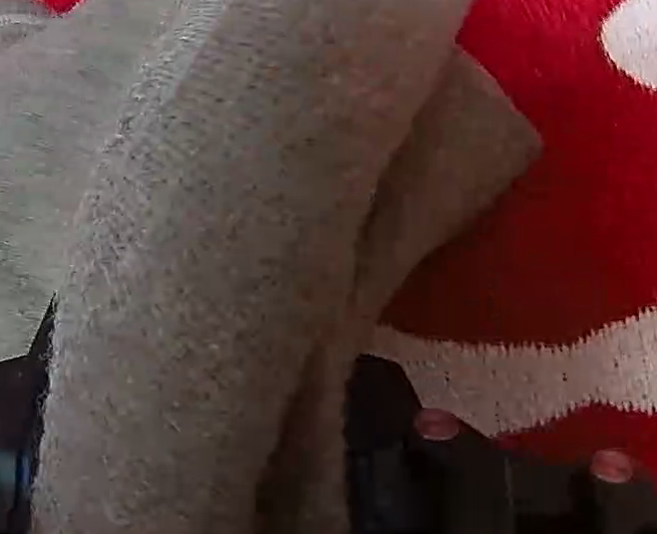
In this image, is pixel (354, 410) over 20 centimeters away from the camera? no
So how far is pixel (222, 151) from pixel (354, 410)? approx. 4.4 centimeters
How much distance separates the camera from pixel (229, 175)? approx. 7.6 centimeters
What's the distance from my viewpoint to pixel (67, 353)? approx. 7.7 centimeters
Which is more close to camera, pixel (227, 387) or pixel (599, 141)? pixel (227, 387)
Give me the range from the camera to pixel (278, 162). approx. 7.8 centimeters
Compute the norm of the vector from pixel (227, 387) to pixel (599, 141). approx. 11.9 centimeters
What's the range from the camera to pixel (222, 151)? approx. 7.7 centimeters
